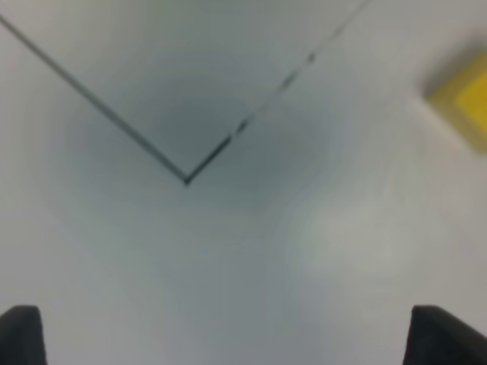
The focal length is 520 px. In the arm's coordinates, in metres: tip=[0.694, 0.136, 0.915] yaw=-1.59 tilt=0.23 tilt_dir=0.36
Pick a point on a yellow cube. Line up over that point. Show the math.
Yellow cube: pixel (461, 98)
Where the gripper would land: (246, 194)
Error right in the picture ≈ 0.108 m
Error up in the picture ≈ 0.051 m
Picture right, in the arm's axes = (cos(yaw), sin(yaw)) = (cos(-1.59), sin(-1.59)) = (-0.019, -1.000)
Picture up, in the arm's axes = (-sin(yaw), cos(yaw)) = (1.000, -0.019)
Move = error right × picture right + error up × picture up = 0.108 × (-0.019, -1.000) + 0.051 × (1.000, -0.019) = (0.049, -0.109) m
New position = tip + move = (0.694, 0.136) + (0.049, -0.109) = (0.743, 0.027) m
Length of the move = √(0.049² + (-0.109)²) = 0.120 m
Already lined up (within 0.02 m)? 0.120 ≥ 0.02, so no
